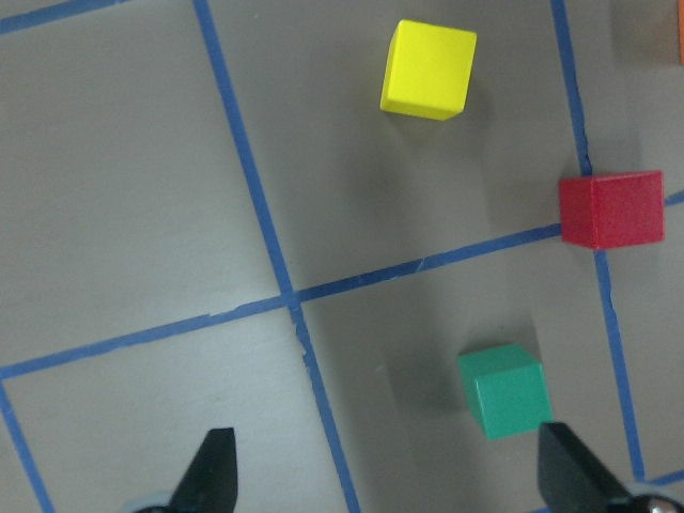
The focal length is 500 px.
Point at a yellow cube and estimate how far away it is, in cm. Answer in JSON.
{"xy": [431, 58], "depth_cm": 31.0}
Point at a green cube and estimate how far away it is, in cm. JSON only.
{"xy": [504, 384], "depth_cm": 34.8}
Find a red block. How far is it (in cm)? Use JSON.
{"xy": [609, 211], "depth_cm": 33.1}
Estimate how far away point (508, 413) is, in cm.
35.1
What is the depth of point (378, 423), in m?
0.402
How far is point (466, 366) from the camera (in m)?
0.373
